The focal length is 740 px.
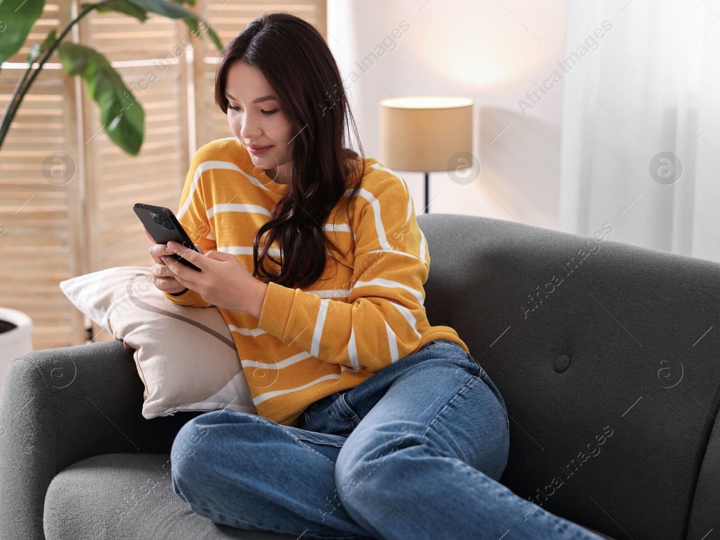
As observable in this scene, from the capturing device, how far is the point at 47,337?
265 centimetres

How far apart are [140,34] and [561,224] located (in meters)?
1.67

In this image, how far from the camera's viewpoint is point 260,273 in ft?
4.50

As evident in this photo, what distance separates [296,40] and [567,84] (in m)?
1.06

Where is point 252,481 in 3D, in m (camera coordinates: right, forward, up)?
(-0.15, 1.02, -0.29)

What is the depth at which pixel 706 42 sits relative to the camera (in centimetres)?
173

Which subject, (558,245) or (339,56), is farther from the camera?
(339,56)

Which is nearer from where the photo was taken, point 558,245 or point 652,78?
point 558,245

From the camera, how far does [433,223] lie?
5.40 feet

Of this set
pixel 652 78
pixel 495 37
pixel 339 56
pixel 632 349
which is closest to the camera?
pixel 632 349

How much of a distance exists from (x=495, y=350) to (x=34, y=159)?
1.88 metres

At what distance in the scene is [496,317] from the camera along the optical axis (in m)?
1.39

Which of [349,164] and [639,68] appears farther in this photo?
[639,68]

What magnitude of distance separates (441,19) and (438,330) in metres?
1.58

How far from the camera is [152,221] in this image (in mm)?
1220

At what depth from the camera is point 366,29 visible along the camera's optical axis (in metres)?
2.83

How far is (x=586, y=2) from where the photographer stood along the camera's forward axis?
1993 millimetres

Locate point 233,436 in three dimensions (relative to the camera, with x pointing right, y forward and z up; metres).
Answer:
(-0.18, 1.06, -0.24)

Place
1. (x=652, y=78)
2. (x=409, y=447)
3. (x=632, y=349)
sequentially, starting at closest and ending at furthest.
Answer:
(x=409, y=447), (x=632, y=349), (x=652, y=78)

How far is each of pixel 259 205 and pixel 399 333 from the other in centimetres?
38

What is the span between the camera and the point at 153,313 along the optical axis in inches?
52.8

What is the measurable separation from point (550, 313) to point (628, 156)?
0.79m

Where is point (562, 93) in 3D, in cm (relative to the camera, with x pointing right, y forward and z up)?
(59, 216, 51)
